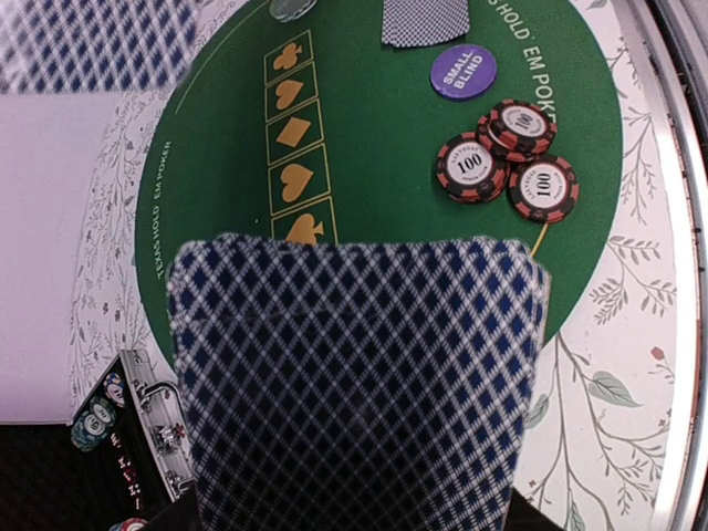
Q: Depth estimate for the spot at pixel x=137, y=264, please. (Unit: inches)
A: The spot at pixel x=137, y=264 sits about 15.0 inches away.
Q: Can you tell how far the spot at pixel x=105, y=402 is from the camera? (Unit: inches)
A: Around 13.8 inches.
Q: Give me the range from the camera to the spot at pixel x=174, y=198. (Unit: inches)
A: I'd estimate 14.3 inches.
